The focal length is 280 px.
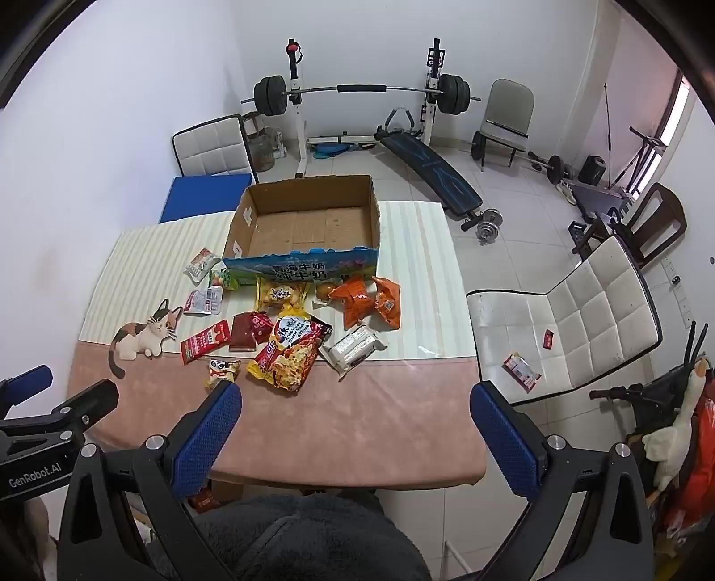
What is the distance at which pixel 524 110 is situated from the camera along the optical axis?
1455 mm

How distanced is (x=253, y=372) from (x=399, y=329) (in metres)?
0.30

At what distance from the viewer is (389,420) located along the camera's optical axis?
1.524 feet

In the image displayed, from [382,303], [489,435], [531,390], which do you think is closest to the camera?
[489,435]

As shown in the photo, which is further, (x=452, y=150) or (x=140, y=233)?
(x=452, y=150)

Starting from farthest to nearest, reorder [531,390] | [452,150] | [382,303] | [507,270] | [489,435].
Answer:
[452,150], [507,270], [531,390], [382,303], [489,435]

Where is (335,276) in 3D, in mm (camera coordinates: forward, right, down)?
(584, -42, -53)

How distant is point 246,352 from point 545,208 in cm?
227.9

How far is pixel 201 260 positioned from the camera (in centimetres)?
64.3

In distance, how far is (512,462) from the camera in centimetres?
7.5

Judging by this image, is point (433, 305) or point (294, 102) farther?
point (294, 102)

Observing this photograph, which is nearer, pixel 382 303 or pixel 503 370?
pixel 382 303

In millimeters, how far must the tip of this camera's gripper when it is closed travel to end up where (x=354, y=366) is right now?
397

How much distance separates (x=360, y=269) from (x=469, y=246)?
1.22 metres

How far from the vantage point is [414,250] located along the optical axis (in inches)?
25.67

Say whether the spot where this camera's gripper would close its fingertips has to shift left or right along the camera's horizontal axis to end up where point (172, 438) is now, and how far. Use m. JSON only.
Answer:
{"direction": "left", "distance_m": 0.067}

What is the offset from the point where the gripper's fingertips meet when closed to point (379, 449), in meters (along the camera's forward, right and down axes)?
(0.310, 0.042, 0.224)

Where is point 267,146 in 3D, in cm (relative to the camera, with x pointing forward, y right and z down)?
(188.2, -69.9, -123.2)

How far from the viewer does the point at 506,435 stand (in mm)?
84

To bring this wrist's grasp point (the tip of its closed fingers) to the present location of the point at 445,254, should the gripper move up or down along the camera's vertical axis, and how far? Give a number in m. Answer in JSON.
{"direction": "up", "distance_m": 0.151}

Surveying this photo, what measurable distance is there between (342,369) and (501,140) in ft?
6.75

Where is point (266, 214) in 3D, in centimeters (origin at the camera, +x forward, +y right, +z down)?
(71.7, -24.8, -24.1)

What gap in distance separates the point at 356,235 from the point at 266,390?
1.353 feet

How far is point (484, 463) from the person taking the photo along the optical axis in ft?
1.35

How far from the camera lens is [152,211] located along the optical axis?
94.7 cm

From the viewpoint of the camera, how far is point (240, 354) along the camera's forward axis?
1.745ft

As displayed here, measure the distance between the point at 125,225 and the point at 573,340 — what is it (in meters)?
1.73
